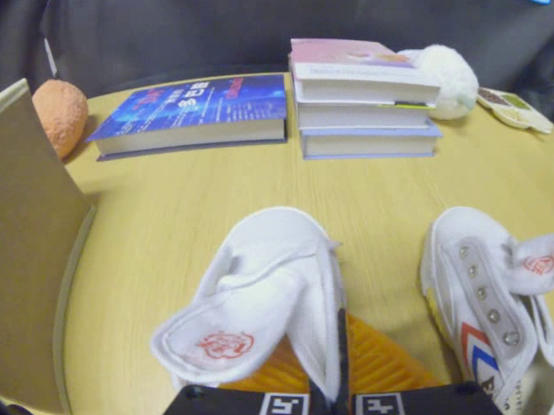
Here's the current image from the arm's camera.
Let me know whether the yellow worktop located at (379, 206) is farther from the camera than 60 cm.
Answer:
no
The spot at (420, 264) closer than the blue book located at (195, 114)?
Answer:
yes
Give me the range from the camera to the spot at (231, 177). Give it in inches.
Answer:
Approximately 12 in.
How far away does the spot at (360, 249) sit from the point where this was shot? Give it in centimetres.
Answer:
Roughly 22 cm.
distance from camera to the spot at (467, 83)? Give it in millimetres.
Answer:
Looks like 307 mm.
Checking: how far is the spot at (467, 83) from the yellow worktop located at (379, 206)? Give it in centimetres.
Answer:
Close to 27 cm.
